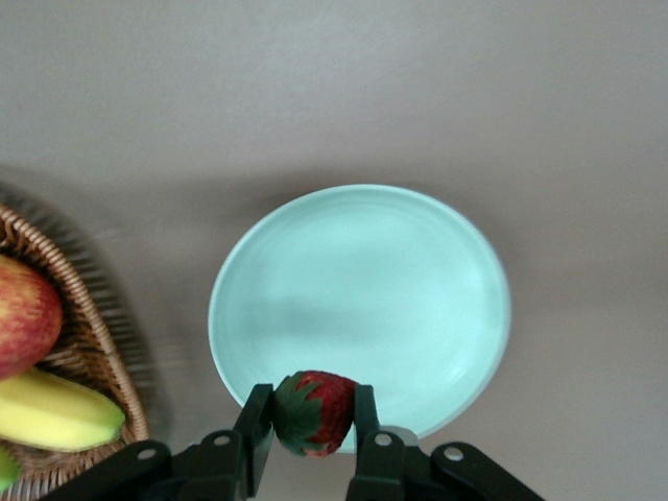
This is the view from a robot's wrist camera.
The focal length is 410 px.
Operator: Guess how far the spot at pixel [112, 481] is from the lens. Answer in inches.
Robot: roughly 3.8 in
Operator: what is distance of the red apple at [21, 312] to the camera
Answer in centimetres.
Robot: roughly 21.7 cm
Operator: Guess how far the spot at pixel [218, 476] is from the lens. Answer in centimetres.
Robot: roughly 9.5 cm
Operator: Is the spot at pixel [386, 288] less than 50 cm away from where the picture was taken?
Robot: yes
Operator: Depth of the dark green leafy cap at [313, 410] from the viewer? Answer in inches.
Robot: roughly 5.4 in
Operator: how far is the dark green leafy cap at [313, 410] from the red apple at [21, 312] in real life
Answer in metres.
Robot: roughly 0.182 m
